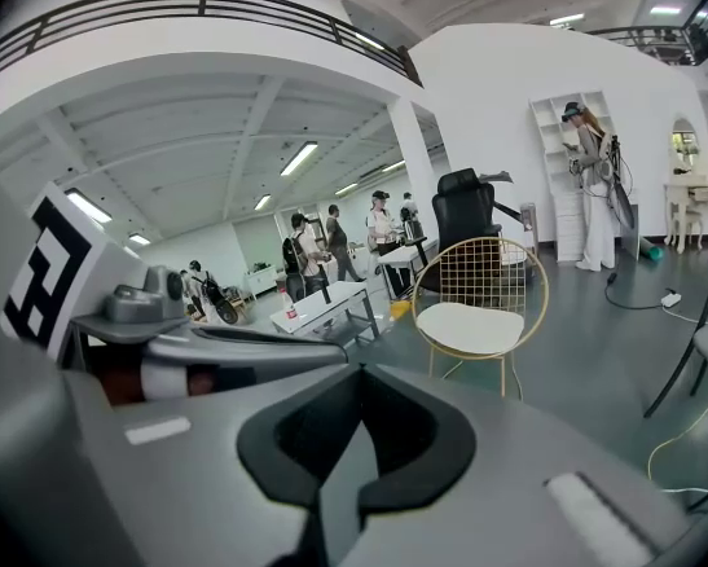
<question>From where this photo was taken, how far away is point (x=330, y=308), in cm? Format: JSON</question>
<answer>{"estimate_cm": 132.4}</answer>
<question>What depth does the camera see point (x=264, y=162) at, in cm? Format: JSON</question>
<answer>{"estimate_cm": 306.2}</answer>
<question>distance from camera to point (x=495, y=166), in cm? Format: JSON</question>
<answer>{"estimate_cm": 201.7}</answer>
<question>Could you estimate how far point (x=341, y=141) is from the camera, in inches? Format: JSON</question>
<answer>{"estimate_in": 126.5}</answer>
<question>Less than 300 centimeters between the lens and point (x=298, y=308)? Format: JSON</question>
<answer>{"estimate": true}</answer>
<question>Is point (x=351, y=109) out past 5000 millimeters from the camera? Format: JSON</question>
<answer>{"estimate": false}</answer>
